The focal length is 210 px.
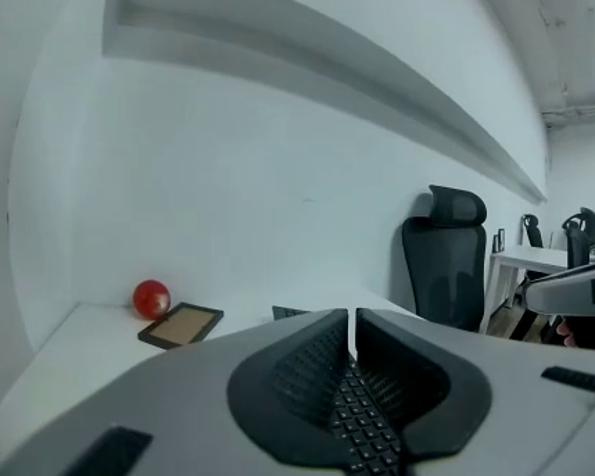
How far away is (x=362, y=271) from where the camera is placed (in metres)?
0.719

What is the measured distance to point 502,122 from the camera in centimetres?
83.5

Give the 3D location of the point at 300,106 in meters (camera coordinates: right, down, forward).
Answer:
(-0.007, -0.373, 0.535)

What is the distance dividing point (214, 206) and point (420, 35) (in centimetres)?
91.6

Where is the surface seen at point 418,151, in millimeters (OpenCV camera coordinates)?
(500, -363, 736)

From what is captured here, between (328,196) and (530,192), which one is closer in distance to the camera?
(328,196)

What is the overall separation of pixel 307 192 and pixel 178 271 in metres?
0.394

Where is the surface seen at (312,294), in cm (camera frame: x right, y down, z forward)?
(4.4, 17.8, 65.4)

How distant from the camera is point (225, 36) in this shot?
422mm

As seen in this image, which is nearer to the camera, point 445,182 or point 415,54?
point 415,54

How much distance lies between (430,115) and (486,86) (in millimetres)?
567

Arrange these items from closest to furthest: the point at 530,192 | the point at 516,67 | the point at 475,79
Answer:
the point at 475,79 < the point at 516,67 < the point at 530,192

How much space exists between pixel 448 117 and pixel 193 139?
102.6 cm

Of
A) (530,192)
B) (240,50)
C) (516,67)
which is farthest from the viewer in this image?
(530,192)

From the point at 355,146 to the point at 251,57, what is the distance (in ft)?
1.351

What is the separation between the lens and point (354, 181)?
64.3 centimetres

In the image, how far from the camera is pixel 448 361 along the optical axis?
4.7 centimetres

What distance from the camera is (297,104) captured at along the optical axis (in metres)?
0.532

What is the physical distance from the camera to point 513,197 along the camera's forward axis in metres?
1.452

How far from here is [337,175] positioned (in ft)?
2.030

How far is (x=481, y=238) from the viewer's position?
79.0cm

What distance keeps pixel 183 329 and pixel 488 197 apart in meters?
1.837

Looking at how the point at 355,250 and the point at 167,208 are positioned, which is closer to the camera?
the point at 167,208
